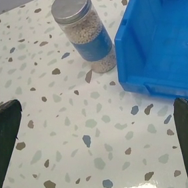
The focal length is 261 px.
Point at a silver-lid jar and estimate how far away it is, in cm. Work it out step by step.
Location: (85, 29)
Endpoints: (69, 40), (102, 23)
Size in pixels = √((102 - 69)² + (40 - 23)²) = 37 px
Physical size ≈ 5.6 cm
Depth = focal length · physical size / size in pixels = 261 · 5.6 / 37 = 39.5 cm
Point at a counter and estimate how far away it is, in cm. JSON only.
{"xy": [28, 64], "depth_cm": 54.0}
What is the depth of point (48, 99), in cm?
47.4
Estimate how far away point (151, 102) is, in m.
0.407
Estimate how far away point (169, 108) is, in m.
0.393
